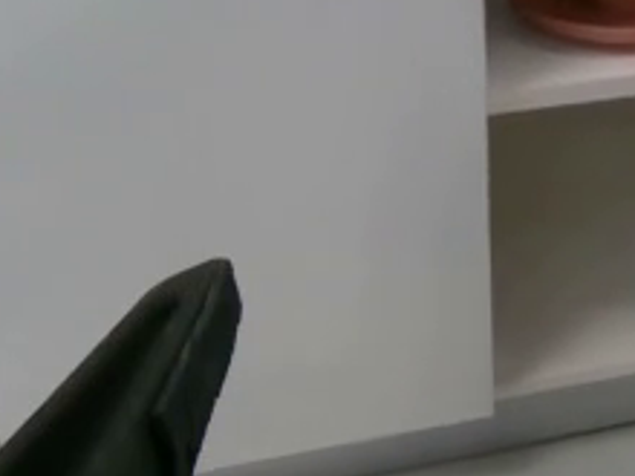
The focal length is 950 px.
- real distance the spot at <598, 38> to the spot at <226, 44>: 268 millimetres
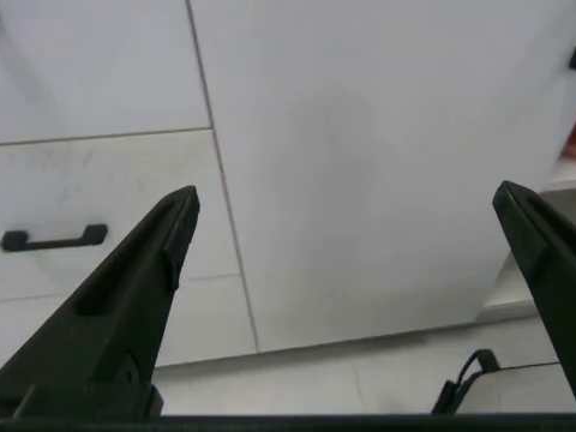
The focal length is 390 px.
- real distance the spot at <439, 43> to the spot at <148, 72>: 245 millimetres
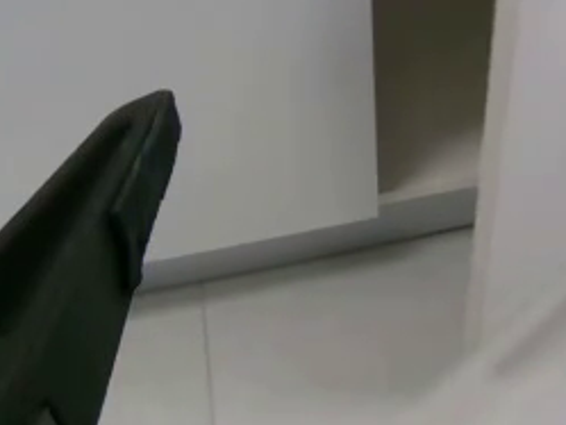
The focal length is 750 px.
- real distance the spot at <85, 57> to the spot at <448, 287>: 470 millimetres
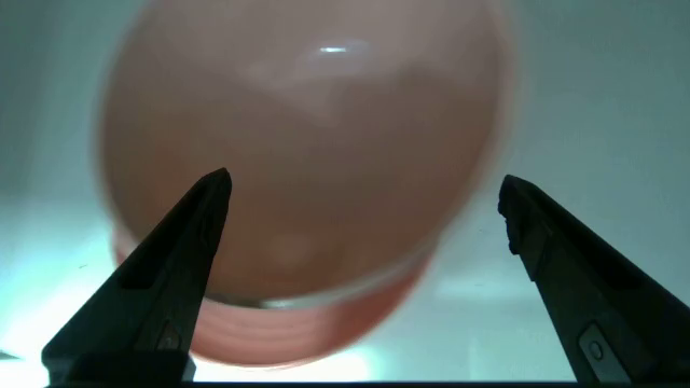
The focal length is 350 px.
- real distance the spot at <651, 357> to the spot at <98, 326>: 101 millimetres
